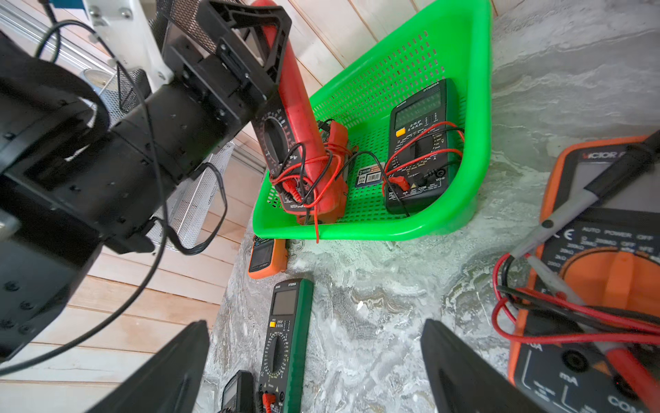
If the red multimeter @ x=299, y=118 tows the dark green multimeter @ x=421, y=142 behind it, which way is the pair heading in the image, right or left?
left
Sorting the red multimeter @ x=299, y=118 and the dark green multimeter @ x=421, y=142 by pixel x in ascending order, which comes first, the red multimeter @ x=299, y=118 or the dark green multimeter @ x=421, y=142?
the red multimeter
